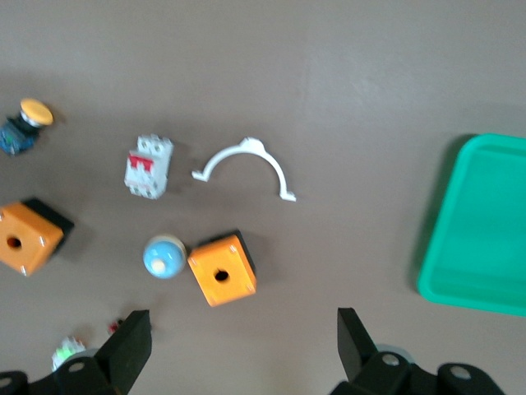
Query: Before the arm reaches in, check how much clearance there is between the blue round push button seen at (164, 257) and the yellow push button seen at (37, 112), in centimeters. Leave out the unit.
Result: 21.6
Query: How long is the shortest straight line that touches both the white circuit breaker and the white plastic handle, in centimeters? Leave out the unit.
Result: 3.2
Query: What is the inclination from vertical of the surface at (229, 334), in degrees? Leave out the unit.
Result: 90
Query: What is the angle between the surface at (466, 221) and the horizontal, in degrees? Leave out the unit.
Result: 0
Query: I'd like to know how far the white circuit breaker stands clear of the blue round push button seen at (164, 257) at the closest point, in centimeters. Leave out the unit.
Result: 7.3
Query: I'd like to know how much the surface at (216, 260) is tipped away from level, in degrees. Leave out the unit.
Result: 2
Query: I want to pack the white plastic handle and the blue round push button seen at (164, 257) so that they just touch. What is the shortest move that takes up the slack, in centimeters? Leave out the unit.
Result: 10.3
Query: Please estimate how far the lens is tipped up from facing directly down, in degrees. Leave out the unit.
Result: 16
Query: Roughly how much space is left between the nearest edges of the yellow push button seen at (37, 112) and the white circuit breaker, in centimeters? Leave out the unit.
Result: 13.5
